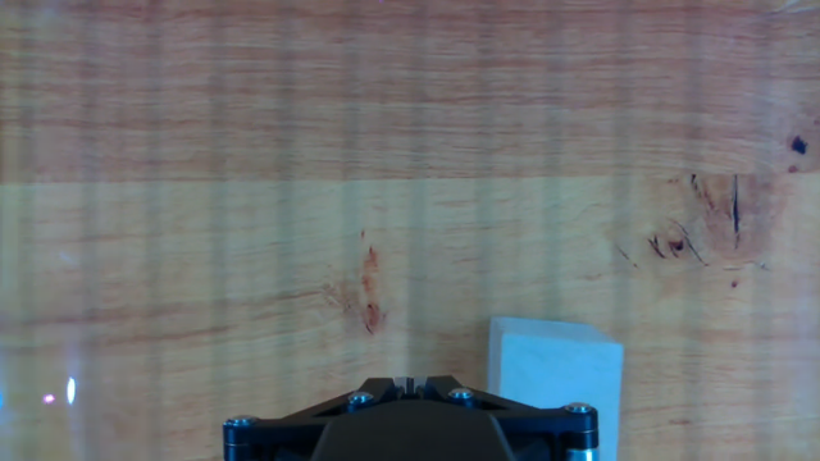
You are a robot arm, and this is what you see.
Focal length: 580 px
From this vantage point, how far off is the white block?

About 0.284 m.

